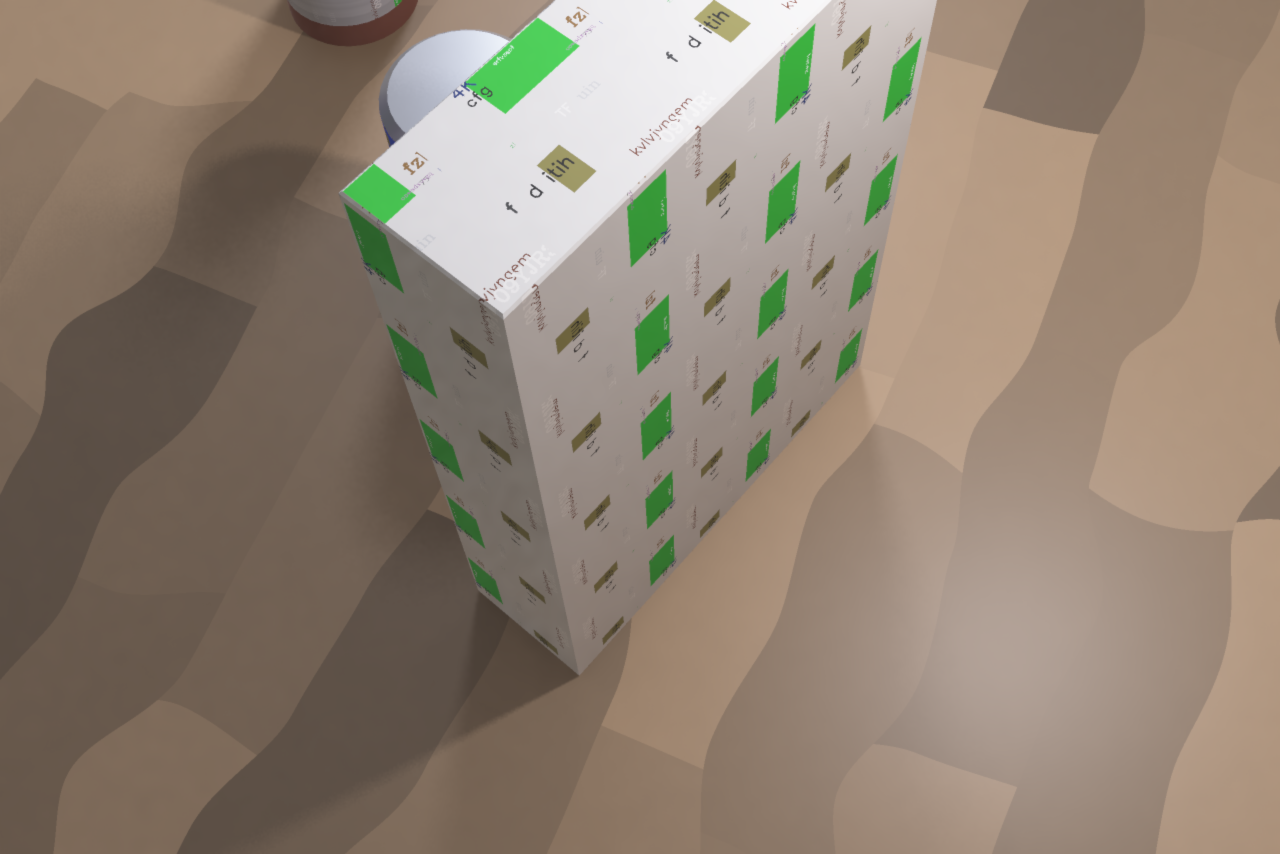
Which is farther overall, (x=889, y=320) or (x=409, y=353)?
(x=889, y=320)

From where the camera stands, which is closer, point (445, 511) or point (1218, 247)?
point (445, 511)

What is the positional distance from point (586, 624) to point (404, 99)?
0.701 feet

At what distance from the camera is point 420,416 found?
490 millimetres

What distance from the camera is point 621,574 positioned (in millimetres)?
578

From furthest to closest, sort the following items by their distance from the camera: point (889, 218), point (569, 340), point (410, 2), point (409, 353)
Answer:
1. point (410, 2)
2. point (889, 218)
3. point (409, 353)
4. point (569, 340)

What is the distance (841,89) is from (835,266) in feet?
0.371

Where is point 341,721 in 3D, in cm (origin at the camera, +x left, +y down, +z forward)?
(11.9, 11.7, 61.5)

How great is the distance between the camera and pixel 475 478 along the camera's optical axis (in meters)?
0.499

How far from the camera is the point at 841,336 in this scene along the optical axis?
2.042 feet

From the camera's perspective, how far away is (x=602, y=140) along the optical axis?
38.6 cm

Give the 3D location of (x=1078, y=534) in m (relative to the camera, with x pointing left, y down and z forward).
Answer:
(-0.182, 0.045, 0.641)

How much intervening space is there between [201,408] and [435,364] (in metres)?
0.280

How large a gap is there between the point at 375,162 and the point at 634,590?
0.265 meters

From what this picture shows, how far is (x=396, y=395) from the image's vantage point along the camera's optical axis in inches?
26.71

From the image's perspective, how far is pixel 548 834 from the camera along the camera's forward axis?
59.3 centimetres

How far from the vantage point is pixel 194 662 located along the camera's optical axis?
627 mm
